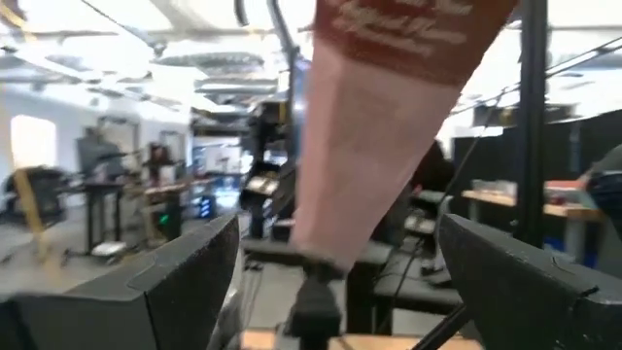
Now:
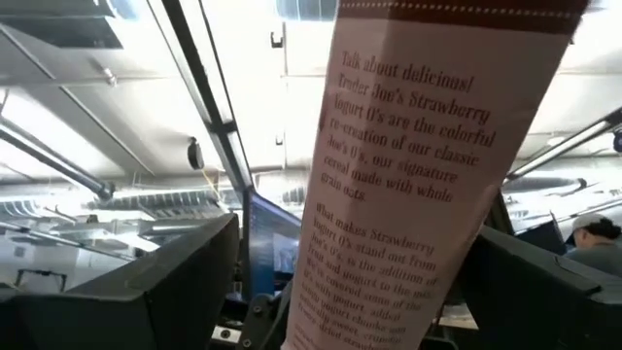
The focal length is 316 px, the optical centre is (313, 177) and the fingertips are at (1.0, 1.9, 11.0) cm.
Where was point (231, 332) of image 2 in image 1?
[270, 187]
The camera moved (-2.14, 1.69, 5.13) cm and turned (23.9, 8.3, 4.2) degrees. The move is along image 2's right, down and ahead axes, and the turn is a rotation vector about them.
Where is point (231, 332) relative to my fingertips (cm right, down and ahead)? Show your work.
In image 1: (270, 187)
Lens distortion: small, but there's too little parallax to triangulate reliably
Depth by eye ≈ 23.4 cm
Right of the camera ≈ -6.1 cm
Down from the camera ≈ 11.7 cm
Offset = (right, down, depth) - fingertips = (-6.1, 11.7, 23.4) - (1.0, 1.9, 11.0) = (-7.1, 9.8, 12.4) cm
Would the fingertips close on that exact spot? no
